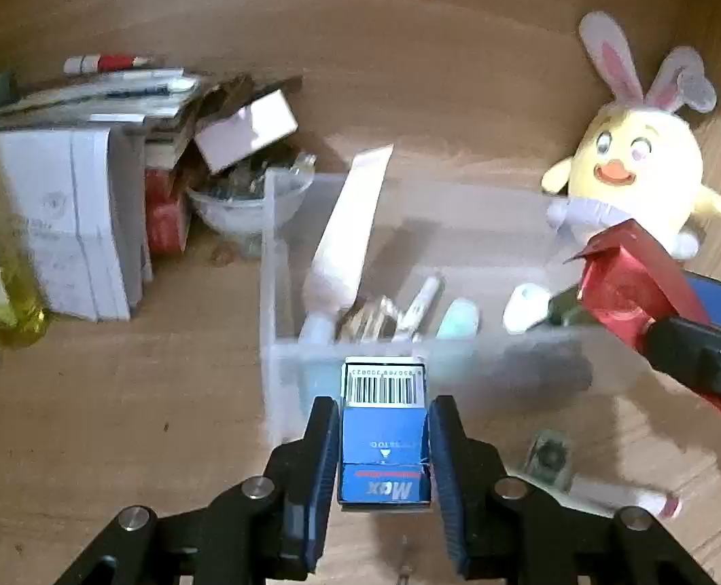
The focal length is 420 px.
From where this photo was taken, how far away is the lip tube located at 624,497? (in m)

0.178 m

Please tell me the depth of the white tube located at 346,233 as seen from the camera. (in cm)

25.6 cm

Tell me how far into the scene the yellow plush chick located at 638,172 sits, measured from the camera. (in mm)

321 mm

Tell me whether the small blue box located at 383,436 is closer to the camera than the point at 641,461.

Yes

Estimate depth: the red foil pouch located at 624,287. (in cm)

11.1 cm

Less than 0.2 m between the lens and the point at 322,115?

No

